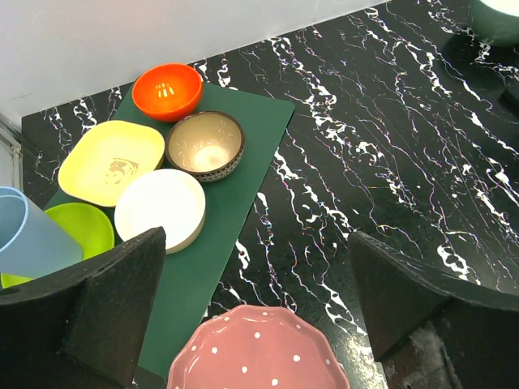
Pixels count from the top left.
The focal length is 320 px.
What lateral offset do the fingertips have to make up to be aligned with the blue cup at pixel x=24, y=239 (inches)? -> 9.5 to the left
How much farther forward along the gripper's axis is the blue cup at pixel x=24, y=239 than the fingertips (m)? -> 0.092
